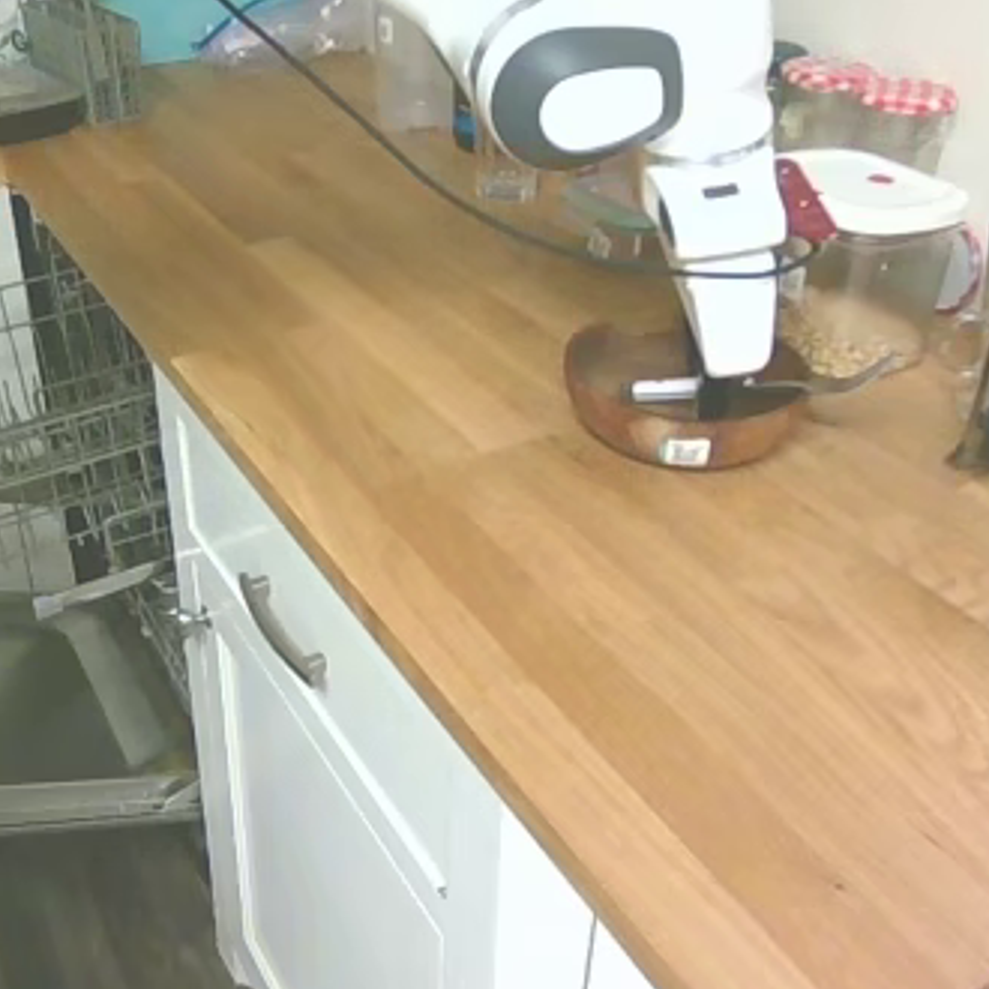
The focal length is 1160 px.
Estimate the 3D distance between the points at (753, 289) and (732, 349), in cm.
3.9
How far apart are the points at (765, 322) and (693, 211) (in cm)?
7.8
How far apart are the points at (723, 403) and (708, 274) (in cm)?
15.2
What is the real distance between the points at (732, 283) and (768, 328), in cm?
3.6
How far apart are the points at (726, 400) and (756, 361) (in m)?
0.106
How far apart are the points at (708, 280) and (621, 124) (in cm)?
10.5
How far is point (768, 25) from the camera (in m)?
0.650
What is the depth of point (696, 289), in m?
0.676
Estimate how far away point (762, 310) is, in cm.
67.6
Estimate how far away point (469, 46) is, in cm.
69.6
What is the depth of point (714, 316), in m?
0.680
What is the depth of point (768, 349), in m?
0.688
